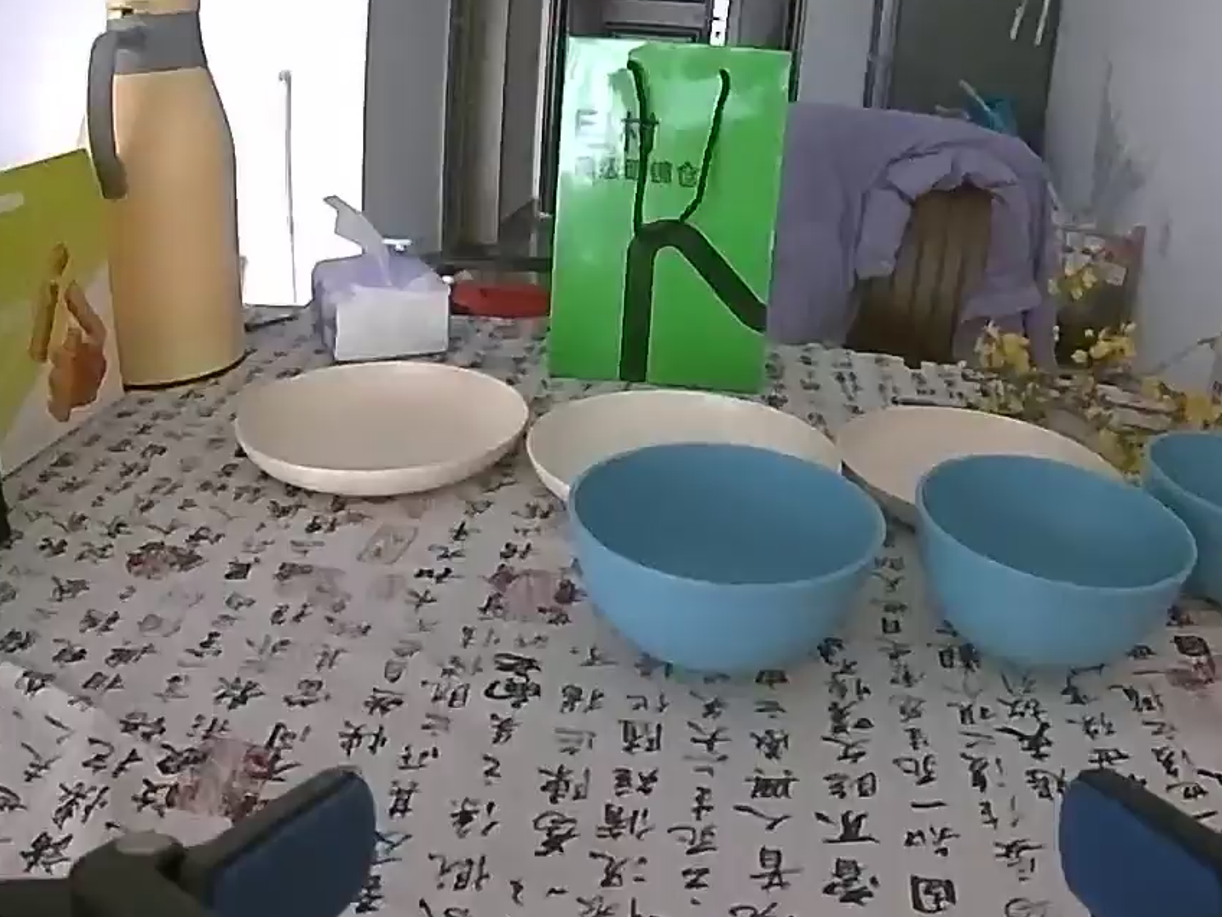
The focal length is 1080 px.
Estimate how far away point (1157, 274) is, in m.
2.230
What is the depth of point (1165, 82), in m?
2.236
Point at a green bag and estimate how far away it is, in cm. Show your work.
Location: (670, 129)
Endpoints: (554, 204), (774, 222)
Size in pixels = √((774 - 554)² + (222 - 204)²) = 221 px
Physical size ≈ 17.9 cm
Distance = focal length · physical size / size in pixels = 1080 · 17.9 / 221 = 87.5 cm
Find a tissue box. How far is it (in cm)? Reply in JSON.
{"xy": [382, 304], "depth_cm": 88.5}
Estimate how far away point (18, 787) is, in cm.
38.8
